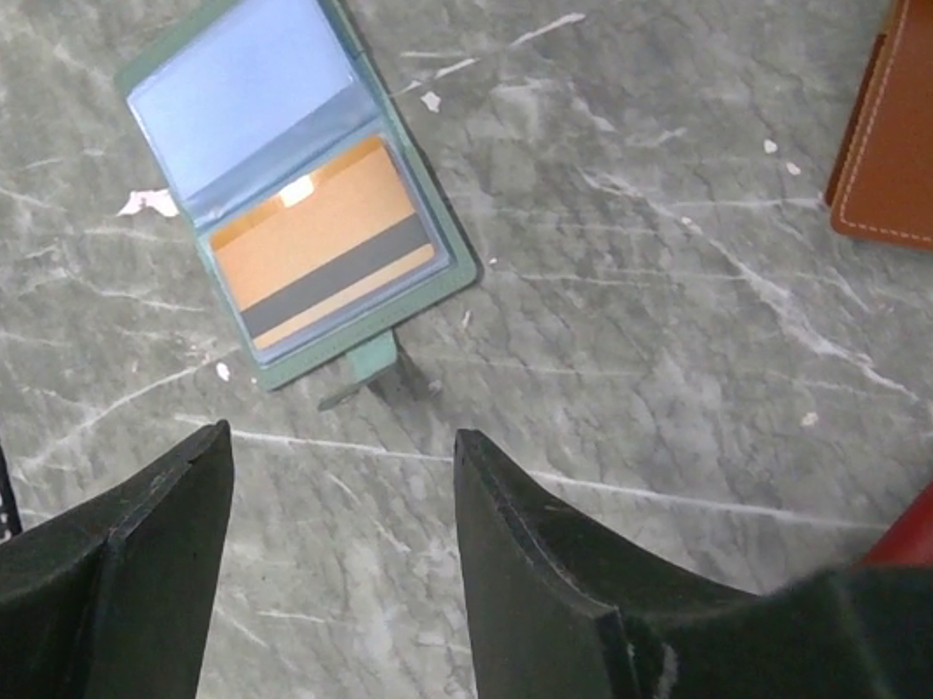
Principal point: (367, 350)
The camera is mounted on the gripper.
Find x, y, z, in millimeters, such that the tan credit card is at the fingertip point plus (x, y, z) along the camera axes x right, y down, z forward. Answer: (-9, -63, 152)
